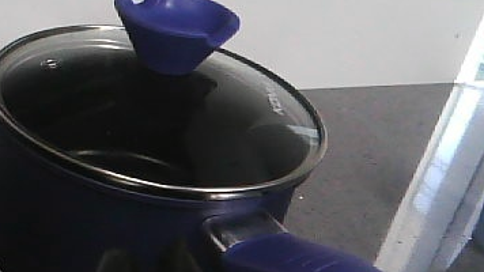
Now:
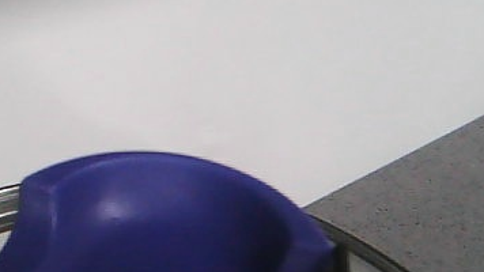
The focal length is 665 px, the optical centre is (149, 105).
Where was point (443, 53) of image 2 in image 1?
[348, 13]
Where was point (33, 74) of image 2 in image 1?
out of view
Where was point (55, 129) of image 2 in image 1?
out of view
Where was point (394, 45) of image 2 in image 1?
out of view
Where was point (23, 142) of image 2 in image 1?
out of view
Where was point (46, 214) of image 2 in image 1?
moved
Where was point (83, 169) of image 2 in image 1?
moved
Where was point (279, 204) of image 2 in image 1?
on the gripper
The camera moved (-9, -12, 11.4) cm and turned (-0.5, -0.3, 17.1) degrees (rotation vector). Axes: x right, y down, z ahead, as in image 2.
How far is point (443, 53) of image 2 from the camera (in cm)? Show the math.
Match in image 1: (348, 13)
Lens distortion: small
With the camera's turn undone = (348, 13) rotated by (0.5, 0.3, -17.1) degrees = (315, -48)
Disparity in x = 315 - 443 = -128 px
Pixels from centre = 315 - 149 = 166 px
Depth = (focal length · move right - pixels from centre · move ahead) / disparity = (665 · (-9) - 166 · 11.4) / (-128) = (-5985 - 1892.4) / (-128) = -7877.4 / (-128) = 61.5 cm
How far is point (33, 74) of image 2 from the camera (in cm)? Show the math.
Match in image 1: out of view, so can't triangulate
Estimated depth ≈ 39.3 cm
